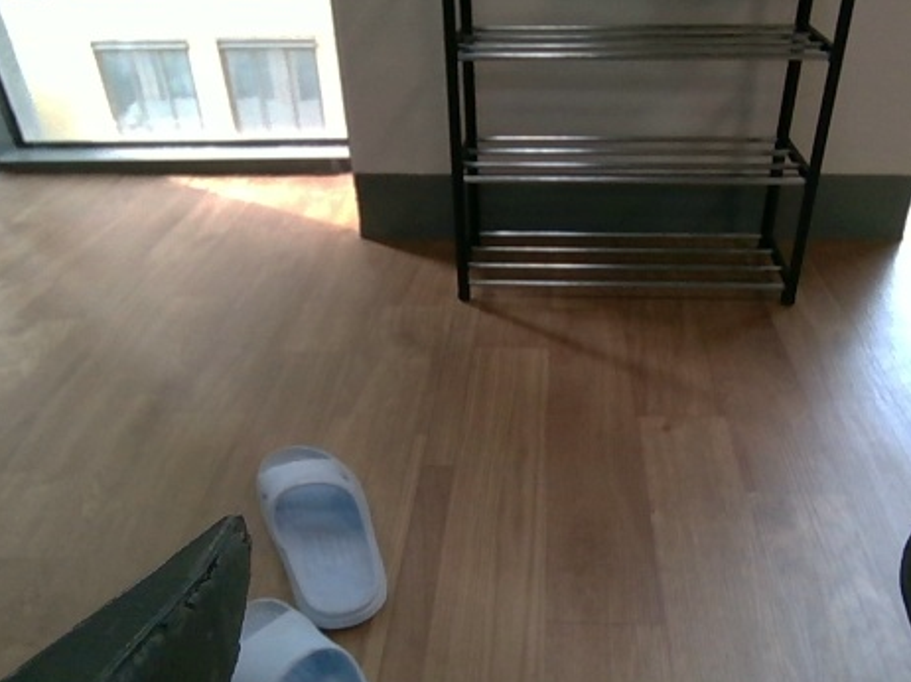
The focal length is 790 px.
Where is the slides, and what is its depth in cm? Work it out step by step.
Location: (326, 539)
Edge pixels: (278, 551), (372, 520)
Apparent span = sqrt((372 - 278)**2 + (551 - 520)**2) = 99 px
True span ~ 9.3 cm
Depth = focal length * true span / apparent span = 790 * 9.3 / 99 = 74.2 cm
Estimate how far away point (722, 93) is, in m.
1.26
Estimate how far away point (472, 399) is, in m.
0.98
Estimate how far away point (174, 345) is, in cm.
109.3
